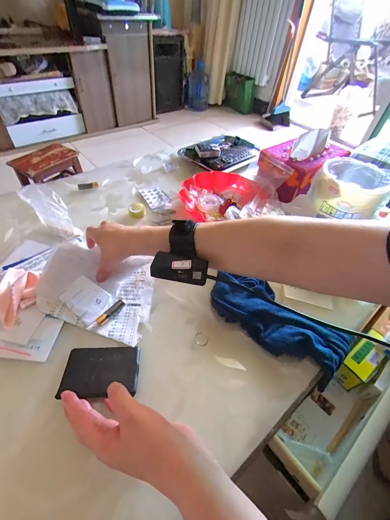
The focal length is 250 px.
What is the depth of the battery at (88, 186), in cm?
61.8
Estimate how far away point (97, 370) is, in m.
0.33
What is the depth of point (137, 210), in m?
0.55
